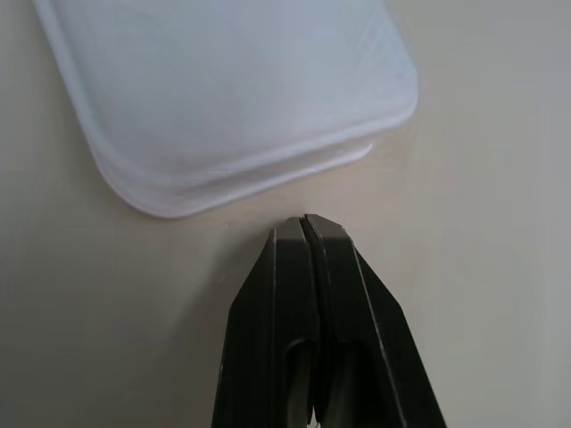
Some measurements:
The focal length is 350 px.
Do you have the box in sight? yes
